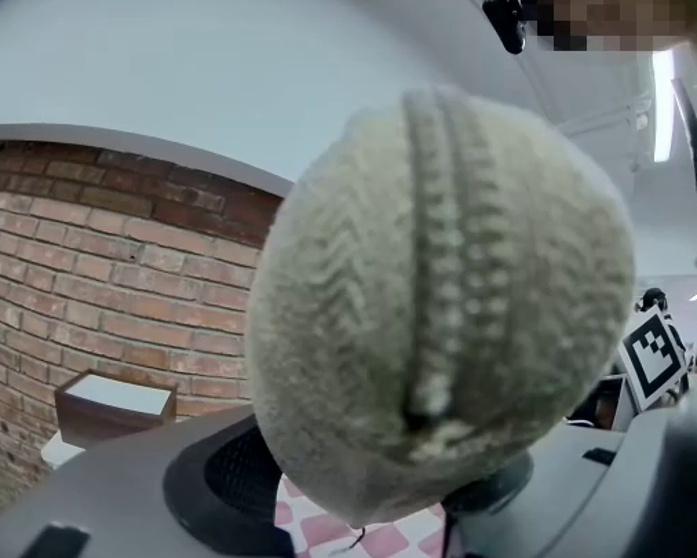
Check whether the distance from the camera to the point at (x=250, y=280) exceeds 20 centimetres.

yes

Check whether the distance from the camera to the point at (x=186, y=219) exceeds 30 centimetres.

yes

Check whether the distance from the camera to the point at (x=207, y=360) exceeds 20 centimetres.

yes

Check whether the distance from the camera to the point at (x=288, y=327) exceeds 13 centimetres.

no

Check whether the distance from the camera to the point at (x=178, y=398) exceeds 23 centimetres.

yes

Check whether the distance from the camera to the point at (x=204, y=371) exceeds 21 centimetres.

yes

